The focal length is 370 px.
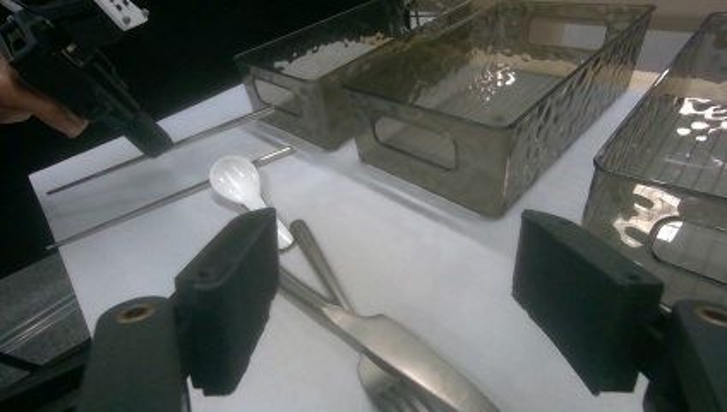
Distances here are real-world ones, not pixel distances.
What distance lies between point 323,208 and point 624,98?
0.319 m

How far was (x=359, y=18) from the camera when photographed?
1.715 feet

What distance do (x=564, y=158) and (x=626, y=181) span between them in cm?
14.8

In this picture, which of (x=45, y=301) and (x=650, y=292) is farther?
(x=45, y=301)

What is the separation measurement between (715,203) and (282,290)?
23.4 cm

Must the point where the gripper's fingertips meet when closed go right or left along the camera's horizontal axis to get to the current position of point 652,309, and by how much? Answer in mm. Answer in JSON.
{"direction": "right", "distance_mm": 44}

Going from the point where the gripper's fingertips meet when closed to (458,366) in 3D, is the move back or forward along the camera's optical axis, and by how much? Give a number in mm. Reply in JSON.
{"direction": "forward", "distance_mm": 85}

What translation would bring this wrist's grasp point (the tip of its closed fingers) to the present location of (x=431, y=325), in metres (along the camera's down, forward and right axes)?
(0.063, 0.105, 0.031)

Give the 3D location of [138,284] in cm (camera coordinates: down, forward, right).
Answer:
(5.9, 28.2, -17.1)

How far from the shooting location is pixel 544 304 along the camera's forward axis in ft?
0.293

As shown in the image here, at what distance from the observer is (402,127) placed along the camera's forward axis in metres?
0.295

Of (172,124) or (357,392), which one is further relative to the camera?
(172,124)

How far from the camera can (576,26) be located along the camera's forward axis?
1.287ft

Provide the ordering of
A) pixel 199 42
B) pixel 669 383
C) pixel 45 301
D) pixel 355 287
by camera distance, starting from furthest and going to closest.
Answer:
pixel 45 301 > pixel 199 42 > pixel 355 287 > pixel 669 383

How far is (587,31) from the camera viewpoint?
1.273ft

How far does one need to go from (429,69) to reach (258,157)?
0.203 meters

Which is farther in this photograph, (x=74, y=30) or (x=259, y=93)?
(x=259, y=93)

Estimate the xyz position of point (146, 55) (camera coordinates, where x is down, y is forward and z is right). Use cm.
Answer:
(-41.6, 102.4, -59.8)

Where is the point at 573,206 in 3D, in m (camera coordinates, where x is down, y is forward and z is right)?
(0.001, 0.271, 0.154)

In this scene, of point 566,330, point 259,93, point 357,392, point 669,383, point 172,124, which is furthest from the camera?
point 172,124

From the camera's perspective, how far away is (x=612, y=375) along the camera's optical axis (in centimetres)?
7.2

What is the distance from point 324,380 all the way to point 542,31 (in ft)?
1.404

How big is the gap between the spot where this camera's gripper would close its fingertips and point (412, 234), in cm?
16.7

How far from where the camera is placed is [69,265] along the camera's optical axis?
12.37 inches

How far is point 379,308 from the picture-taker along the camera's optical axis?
23.2 centimetres

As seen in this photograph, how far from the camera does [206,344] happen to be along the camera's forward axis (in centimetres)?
6.4

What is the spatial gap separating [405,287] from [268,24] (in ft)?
4.037
